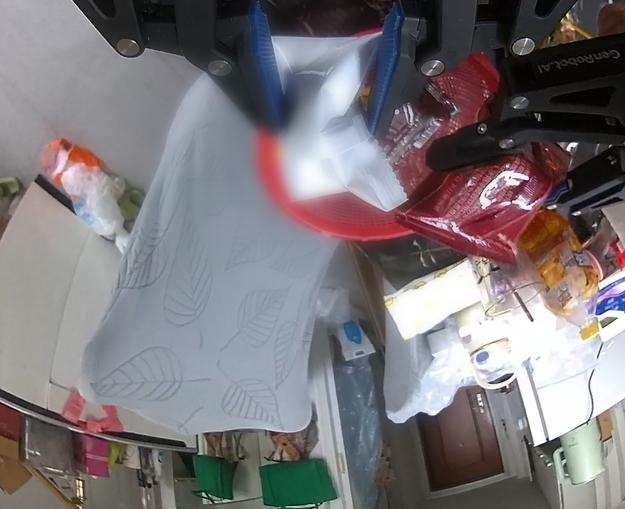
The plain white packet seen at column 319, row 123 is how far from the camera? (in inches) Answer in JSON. {"estimate_in": 3.7}
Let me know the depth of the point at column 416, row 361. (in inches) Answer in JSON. {"estimate_in": 23.9}
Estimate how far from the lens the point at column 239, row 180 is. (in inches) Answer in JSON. {"estimate_in": 18.7}
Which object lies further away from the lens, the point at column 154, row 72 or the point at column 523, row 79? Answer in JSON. {"estimate": "point at column 154, row 72"}
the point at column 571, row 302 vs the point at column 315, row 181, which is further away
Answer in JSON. {"estimate": "point at column 571, row 302"}
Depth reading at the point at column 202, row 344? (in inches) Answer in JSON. {"estimate_in": 16.8}
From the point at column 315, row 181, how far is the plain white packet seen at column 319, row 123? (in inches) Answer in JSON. {"estimate_in": 1.2}
